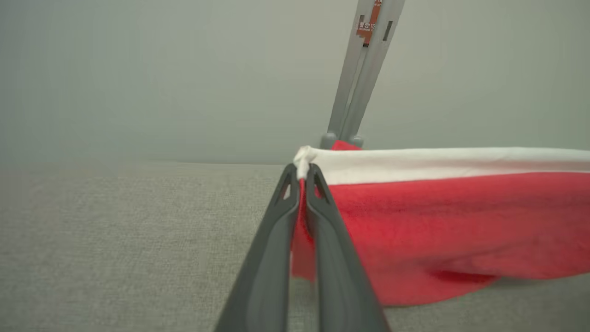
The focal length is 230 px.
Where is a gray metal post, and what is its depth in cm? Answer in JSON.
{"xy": [363, 69], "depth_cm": 46.6}
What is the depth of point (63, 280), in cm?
14.7
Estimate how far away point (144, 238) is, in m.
0.18
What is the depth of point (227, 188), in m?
0.23
